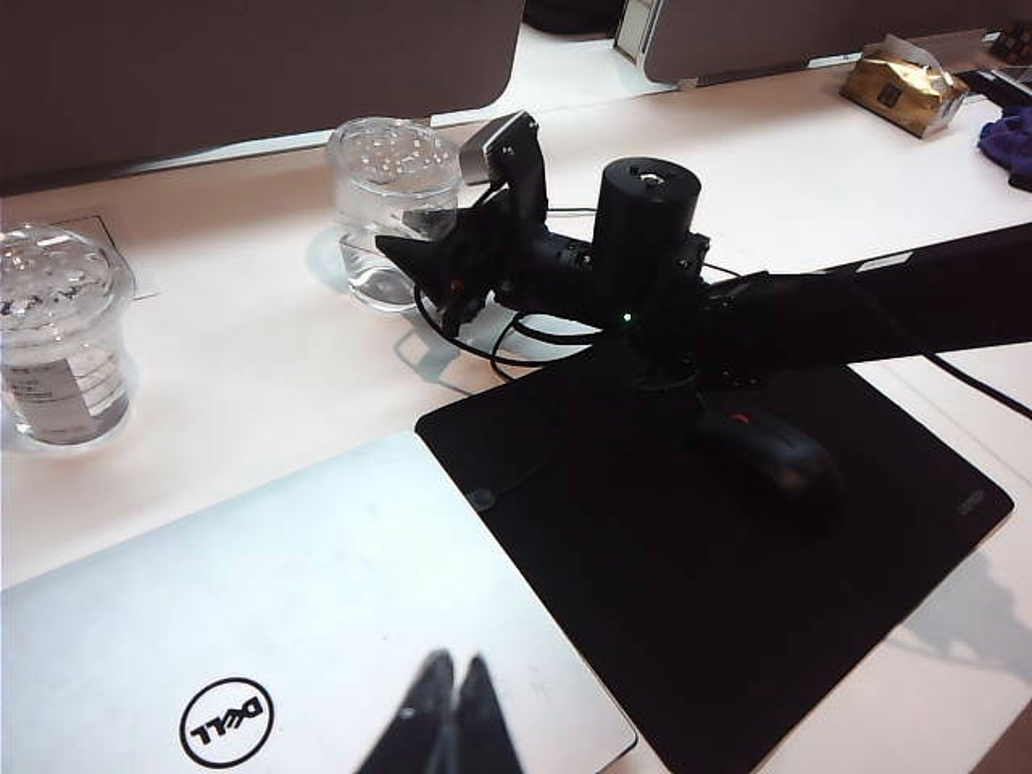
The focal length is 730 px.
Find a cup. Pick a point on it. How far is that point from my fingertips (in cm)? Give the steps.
Where the fingertips would meet: at (458, 682), depth ≈ 9.5 cm
Cup: at (392, 212), depth ≈ 49.1 cm
Forward = object depth − fingertip depth = 49.1 − 9.5 = 39.6 cm
Right of the fingertips ≈ -8.3 cm
Down from the fingertips ≈ -15.7 cm
Straight-line distance = √(forward² + right² + down²) = √(39.6² + (-8.3)² + (-15.7)²) = 43.4 cm
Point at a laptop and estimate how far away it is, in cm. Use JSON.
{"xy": [242, 645], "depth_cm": 36.3}
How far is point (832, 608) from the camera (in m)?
0.461
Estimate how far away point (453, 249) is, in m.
0.489
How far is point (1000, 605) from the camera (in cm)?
49.1
